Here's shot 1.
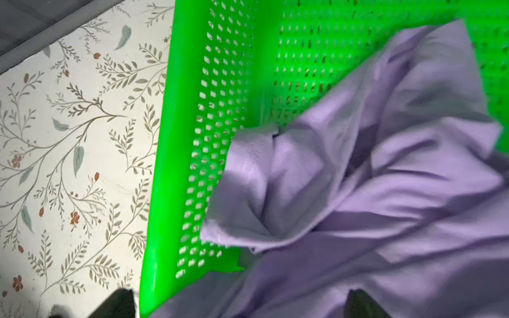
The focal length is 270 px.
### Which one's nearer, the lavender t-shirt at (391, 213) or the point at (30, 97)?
lavender t-shirt at (391, 213)

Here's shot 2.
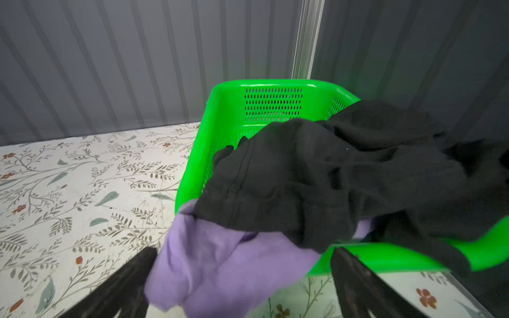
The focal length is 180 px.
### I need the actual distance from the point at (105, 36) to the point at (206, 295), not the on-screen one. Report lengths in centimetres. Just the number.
47.1

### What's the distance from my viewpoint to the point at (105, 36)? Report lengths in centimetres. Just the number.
35.5

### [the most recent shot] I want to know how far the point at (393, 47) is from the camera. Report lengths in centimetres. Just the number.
26.3

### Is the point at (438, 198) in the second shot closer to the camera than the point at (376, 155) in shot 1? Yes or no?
Yes

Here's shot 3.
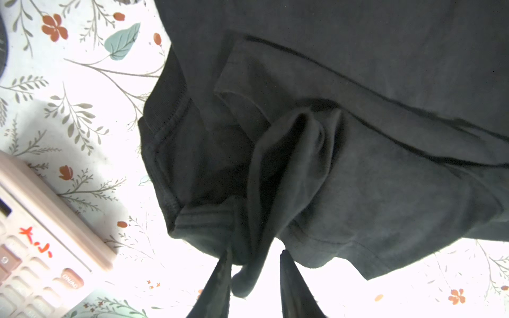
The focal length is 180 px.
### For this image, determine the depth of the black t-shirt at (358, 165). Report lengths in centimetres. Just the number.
10.9

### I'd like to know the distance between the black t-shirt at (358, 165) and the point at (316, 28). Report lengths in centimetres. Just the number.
8.8

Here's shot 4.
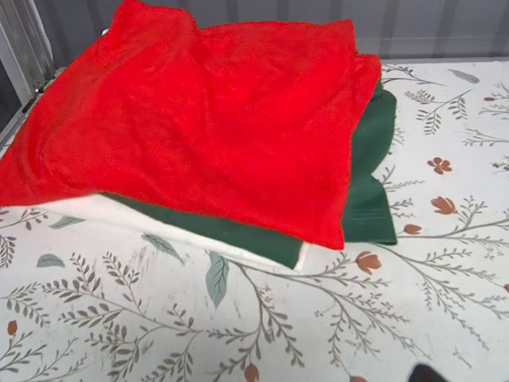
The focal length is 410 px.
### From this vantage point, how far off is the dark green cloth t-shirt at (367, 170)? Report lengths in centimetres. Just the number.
30.2

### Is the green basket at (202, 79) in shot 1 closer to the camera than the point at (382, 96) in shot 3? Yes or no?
No

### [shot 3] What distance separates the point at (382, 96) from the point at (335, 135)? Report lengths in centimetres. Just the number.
5.1

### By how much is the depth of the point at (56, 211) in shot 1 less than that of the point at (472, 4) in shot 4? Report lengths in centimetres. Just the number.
13.9

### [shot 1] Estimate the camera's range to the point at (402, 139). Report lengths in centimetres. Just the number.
17.6

